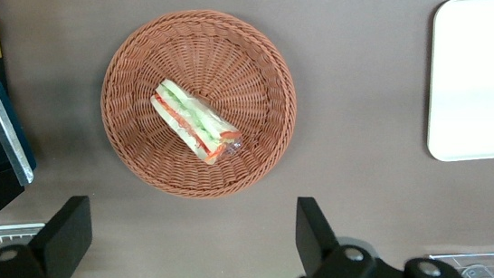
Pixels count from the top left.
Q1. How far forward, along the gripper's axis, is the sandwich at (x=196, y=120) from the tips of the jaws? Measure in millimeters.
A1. 324 mm

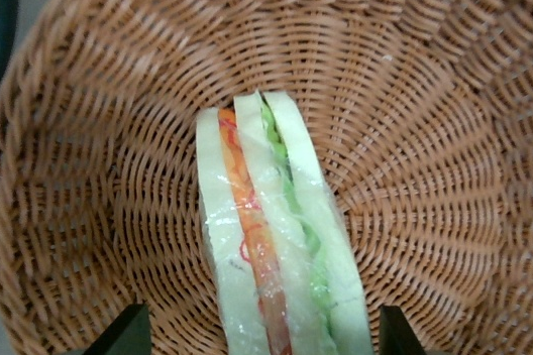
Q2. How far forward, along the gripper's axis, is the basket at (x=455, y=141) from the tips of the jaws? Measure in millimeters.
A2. 52 mm

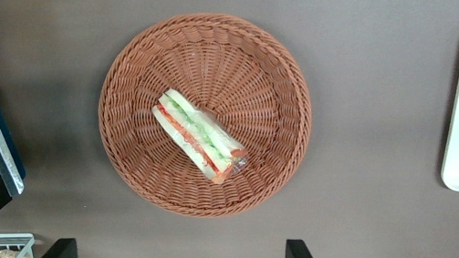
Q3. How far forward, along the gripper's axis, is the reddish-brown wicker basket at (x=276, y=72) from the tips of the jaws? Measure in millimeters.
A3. 339 mm

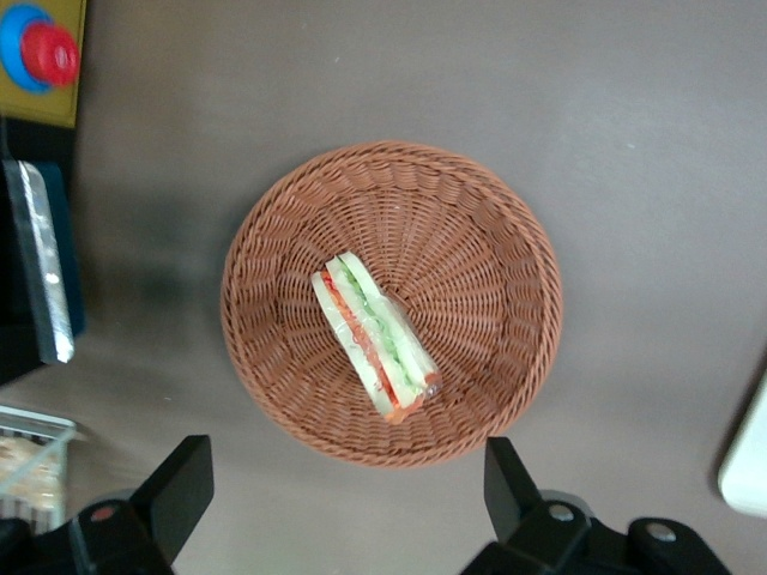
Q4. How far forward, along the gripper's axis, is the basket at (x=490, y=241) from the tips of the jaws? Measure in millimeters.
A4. 269 mm

